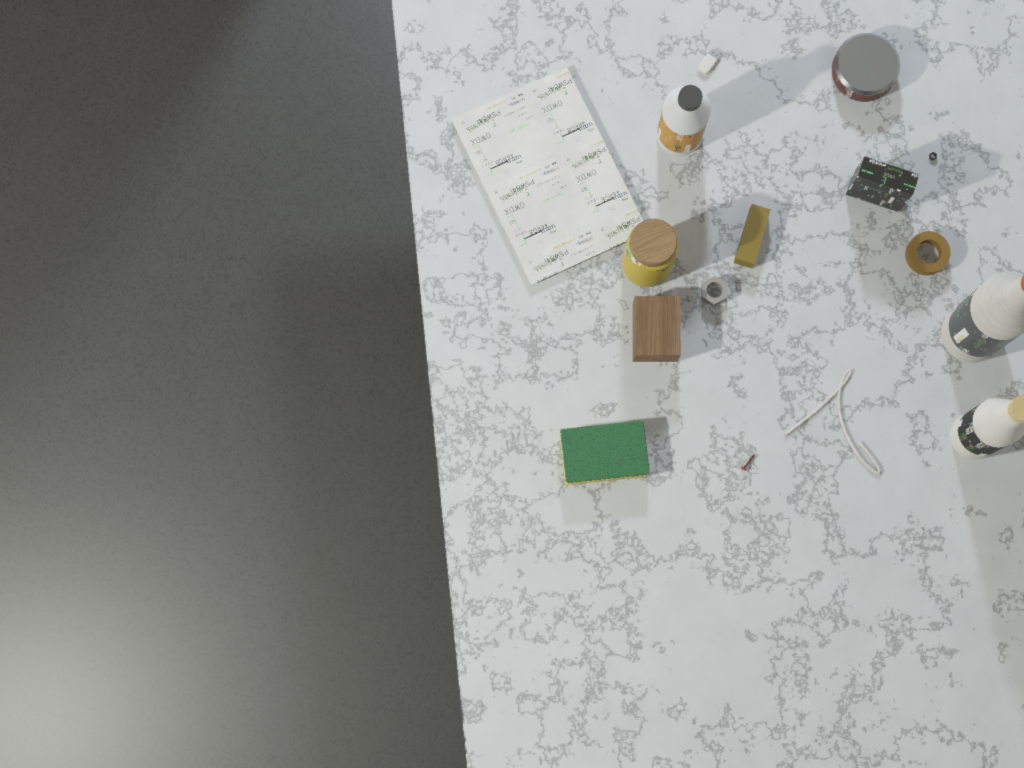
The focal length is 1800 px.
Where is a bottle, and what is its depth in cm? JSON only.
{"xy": [683, 120], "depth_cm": 223.6}
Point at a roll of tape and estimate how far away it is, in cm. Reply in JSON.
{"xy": [931, 240], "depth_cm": 231.8}
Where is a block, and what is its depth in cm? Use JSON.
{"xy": [656, 328], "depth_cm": 226.5}
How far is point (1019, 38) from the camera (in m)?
2.380
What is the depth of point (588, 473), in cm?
225.3
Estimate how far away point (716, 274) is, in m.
2.326
